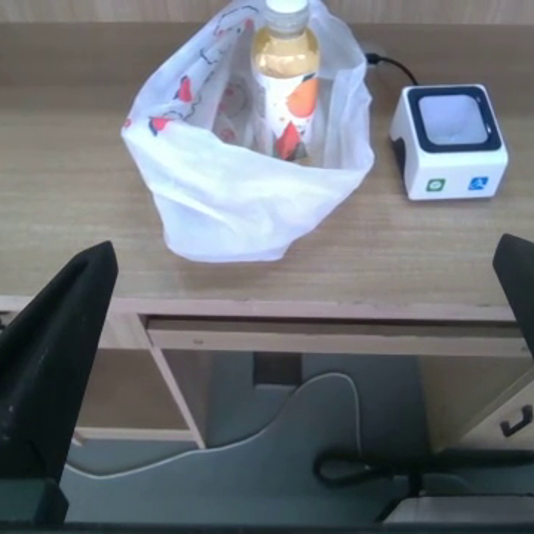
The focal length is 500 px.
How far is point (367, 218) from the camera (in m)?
0.519
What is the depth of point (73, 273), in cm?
11.4
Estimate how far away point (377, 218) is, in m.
0.519
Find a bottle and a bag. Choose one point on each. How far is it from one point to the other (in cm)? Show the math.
Bottle: at (285, 54), depth ≈ 44.2 cm
Bag: at (244, 200), depth ≈ 43.4 cm
Difference in the image plane ≈ 13.9 cm
Depth difference = 44.2 - 43.4 = 0.8 cm
Straight-line distance = √(difference in the image plane² + depth difference²) = √(13.9² + 0.8²) = 13.9 cm
